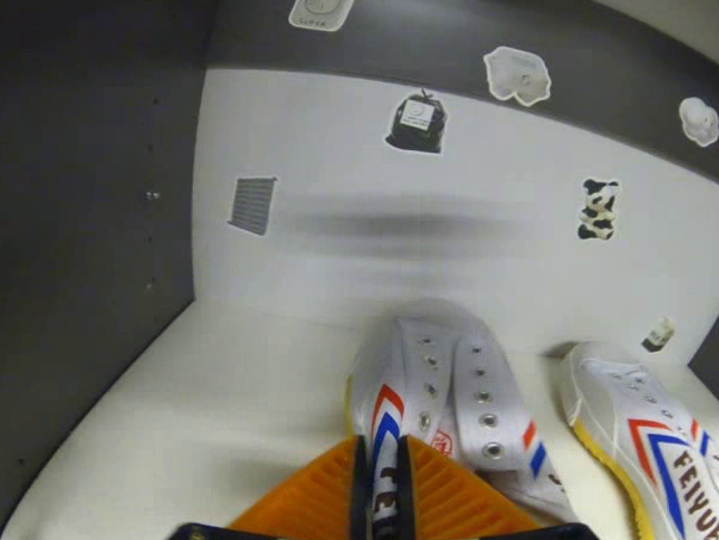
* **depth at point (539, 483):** 4.9 inches.
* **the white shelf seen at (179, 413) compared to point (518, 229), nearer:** The white shelf seen at (179, 413).
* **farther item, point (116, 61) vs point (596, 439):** Point (596, 439).
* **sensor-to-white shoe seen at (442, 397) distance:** 6.7 inches.
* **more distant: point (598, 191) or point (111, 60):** Point (598, 191).
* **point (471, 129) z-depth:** 8.4 inches.
